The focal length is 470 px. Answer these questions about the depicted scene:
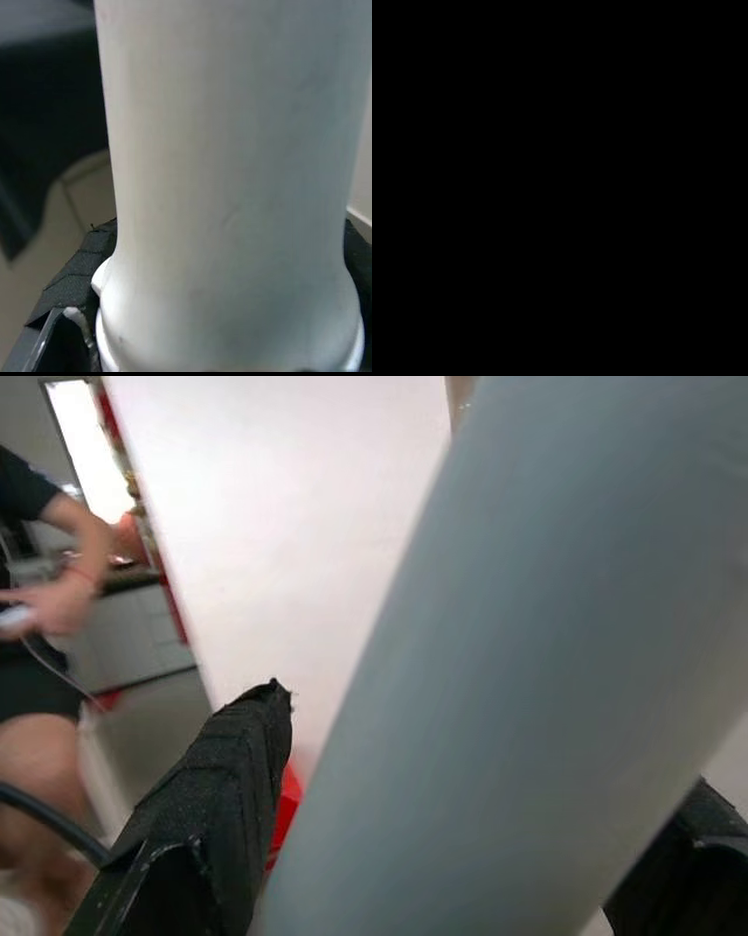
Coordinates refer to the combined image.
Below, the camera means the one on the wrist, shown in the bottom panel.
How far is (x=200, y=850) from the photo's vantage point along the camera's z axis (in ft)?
0.199

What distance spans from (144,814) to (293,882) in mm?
22

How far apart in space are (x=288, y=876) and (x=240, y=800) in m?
0.015

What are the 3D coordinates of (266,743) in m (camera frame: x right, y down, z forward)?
(-0.019, 0.016, 0.085)

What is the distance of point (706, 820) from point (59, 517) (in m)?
1.249

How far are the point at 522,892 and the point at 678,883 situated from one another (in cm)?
2.2

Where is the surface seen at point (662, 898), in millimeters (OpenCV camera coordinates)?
(39, 33, 64)

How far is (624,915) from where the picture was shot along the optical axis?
0.075 metres

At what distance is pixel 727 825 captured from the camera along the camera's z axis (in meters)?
0.061

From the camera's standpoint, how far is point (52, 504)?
3.355 ft

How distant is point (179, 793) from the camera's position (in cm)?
6.5

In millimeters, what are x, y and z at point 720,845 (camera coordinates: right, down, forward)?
(42, 24, 57)

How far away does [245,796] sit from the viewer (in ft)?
0.238

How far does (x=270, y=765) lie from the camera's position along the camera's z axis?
0.085 metres

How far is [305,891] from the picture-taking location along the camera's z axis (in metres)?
0.060

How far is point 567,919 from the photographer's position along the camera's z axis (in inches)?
2.39

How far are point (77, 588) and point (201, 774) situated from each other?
107.6 cm
